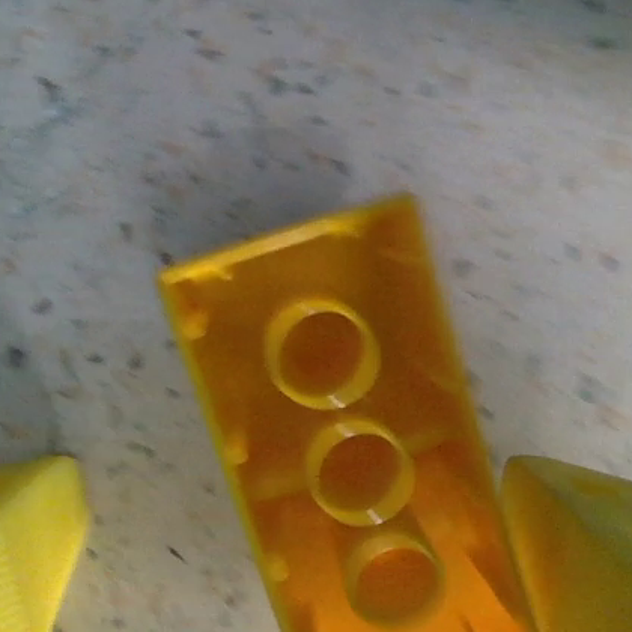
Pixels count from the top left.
Operator: Give the straight-line distance between the orange lego near (339, 422) and the tool tip.
Robot: approximately 1.0 inches
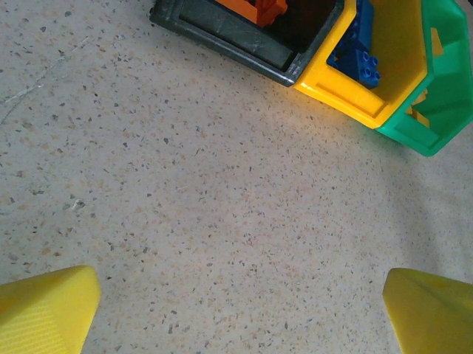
Operator: Give the straight-line distance between the green bin near (443, 81) and the tool tip.
Robot: approximately 15.9 inches
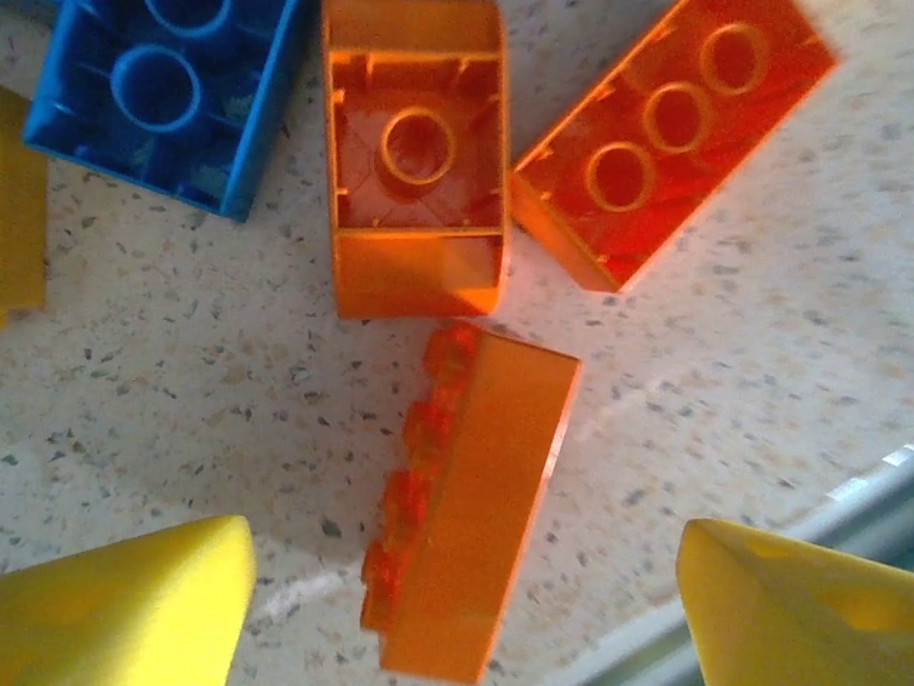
Operator: Give the straight-line distance between the studs-up orange brick near (671, 136) and the tool tip.
Robot: approximately 3.4 inches
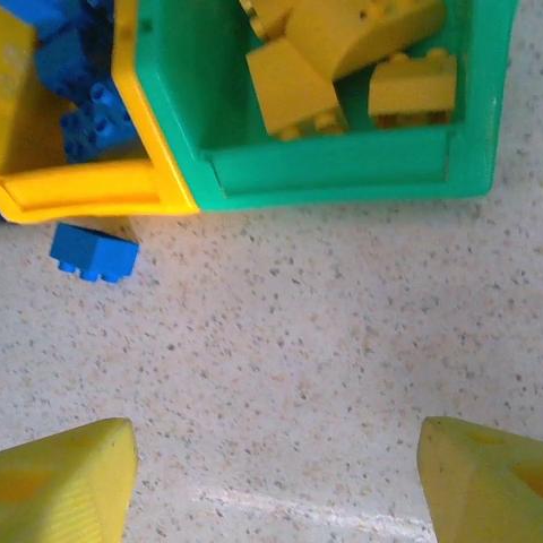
Operator: Give the straight-line distance between the green bin near (336, 175) and the tool tip.
Robot: approximately 4.3 inches
